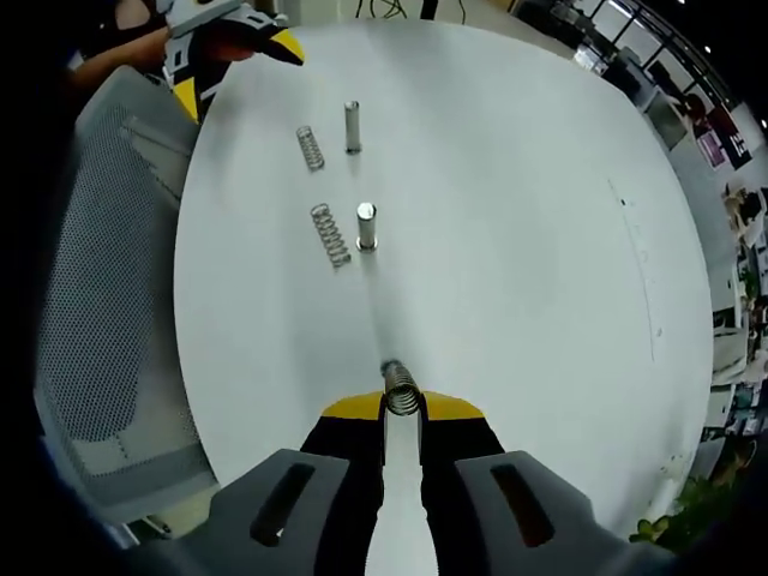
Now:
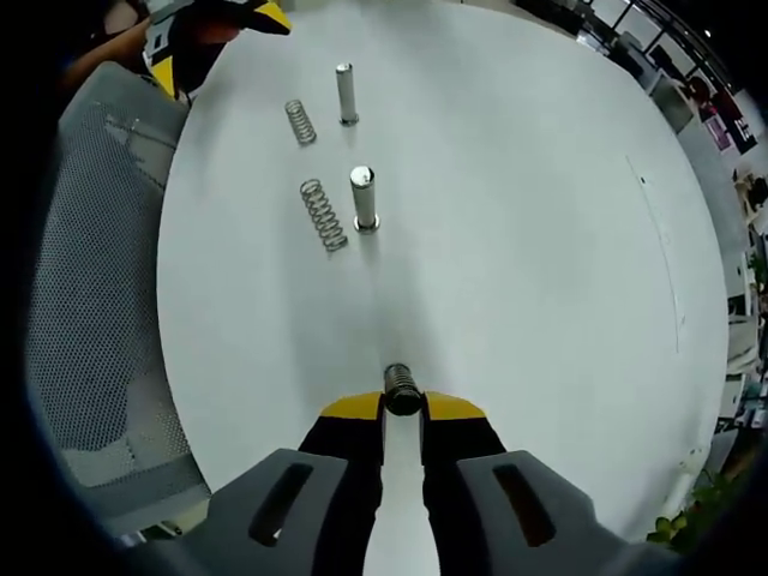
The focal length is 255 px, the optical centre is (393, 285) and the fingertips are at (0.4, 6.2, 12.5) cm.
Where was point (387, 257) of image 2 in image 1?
[384, 273]
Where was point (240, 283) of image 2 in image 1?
[254, 291]
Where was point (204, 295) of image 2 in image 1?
[219, 301]
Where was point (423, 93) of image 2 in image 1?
[421, 123]
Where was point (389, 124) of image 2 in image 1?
[389, 154]
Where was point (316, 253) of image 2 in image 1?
[322, 268]
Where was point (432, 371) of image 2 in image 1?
[425, 374]
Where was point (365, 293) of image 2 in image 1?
[364, 304]
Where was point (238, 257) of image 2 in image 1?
[252, 268]
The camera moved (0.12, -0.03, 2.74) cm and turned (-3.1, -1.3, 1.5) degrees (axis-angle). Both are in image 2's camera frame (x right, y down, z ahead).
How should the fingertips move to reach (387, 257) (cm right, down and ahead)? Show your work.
Same point in image 1: (384, 273)
Lens distortion: small
Without the rotation = (384, 273) rotated by (3.1, 1.3, -1.5) degrees = (389, 259)
Parallax in x = 389 - 387 = 2 px, too small to triangulate
Estimated depth: about 15.9 cm
Right of the camera = (x - centre x) * depth / focal length = (387 - 393) * 15.9 / 255 = -0.4 cm
Down from the camera = (y - centre y) * depth / focal length = (257 - 285) * 15.9 / 255 = -1.7 cm
From the fingertips = (right, down, depth) - fingertips = (-0.4, -1.7, 15.9) - (0.4, 6.2, 12.5) = (-0.8, -7.9, 3.4) cm
Between the fingers? no
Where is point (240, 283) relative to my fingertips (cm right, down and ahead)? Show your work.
Same point in image 1: (254, 291)
Lens distortion: too large to triangulate
Estimated depth: about 15.1 cm
Right of the camera: about -10.4 cm
Down from the camera: about -0.1 cm
From the fingertips = (right, down, depth) - fingertips = (-10.4, -0.1, 15.1) - (0.4, 6.2, 12.5) = (-10.8, -6.3, 2.6) cm
Between the fingers? no
